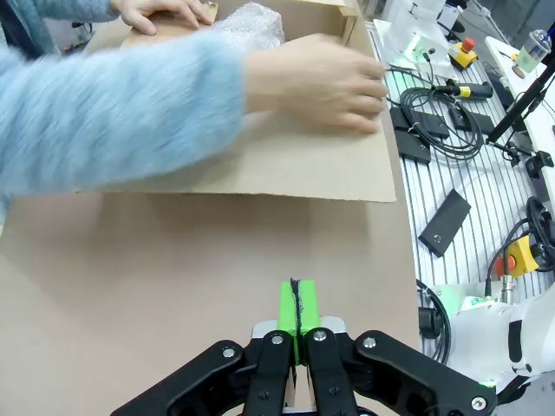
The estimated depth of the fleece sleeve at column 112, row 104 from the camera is 19 cm.
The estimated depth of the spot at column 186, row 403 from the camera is 8 cm.
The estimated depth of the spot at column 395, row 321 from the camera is 35 cm.
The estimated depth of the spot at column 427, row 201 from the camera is 60 cm.
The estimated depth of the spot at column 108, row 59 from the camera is 20 cm.
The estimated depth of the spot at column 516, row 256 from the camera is 50 cm.
